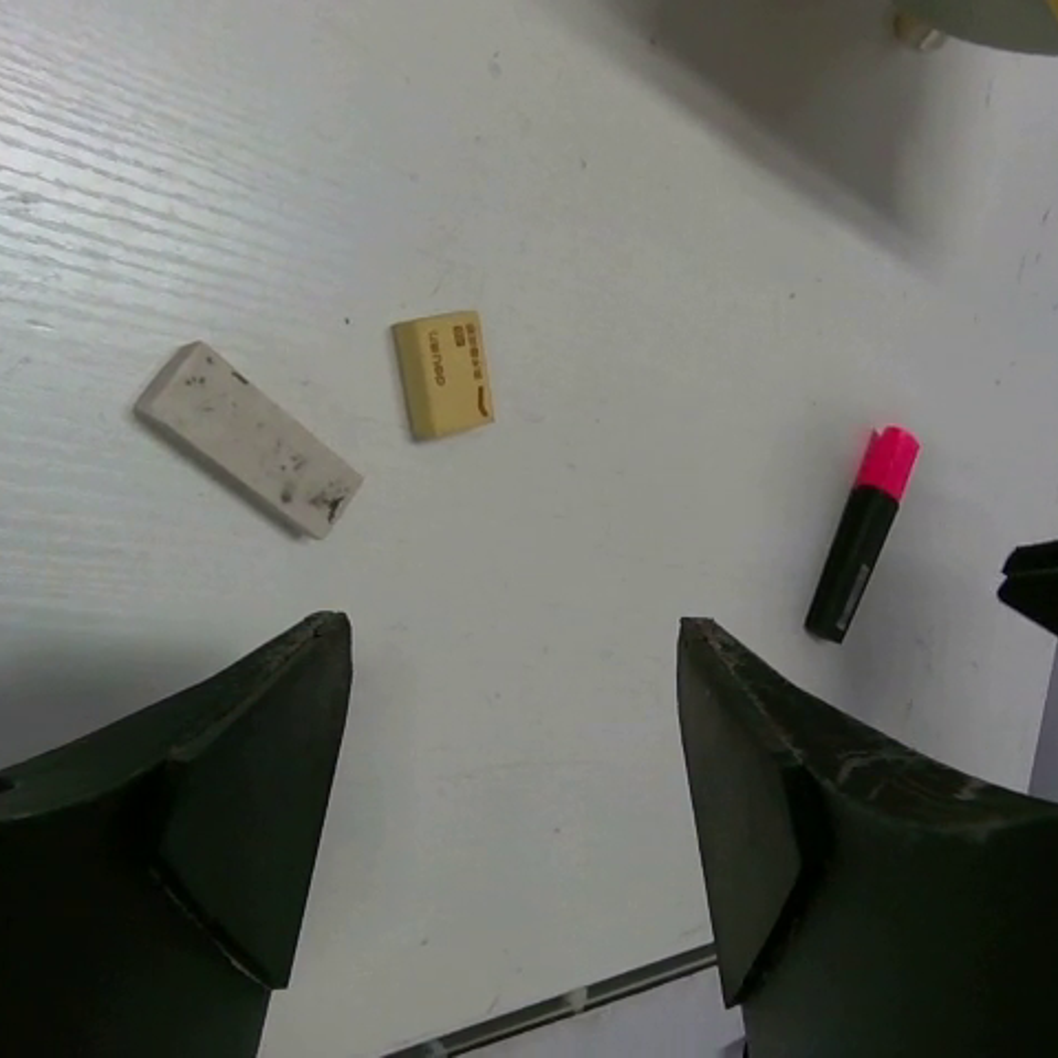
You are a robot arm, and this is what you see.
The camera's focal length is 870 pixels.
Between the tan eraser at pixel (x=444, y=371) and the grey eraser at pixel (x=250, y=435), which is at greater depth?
tan eraser
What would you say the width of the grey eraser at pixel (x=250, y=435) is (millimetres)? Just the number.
21
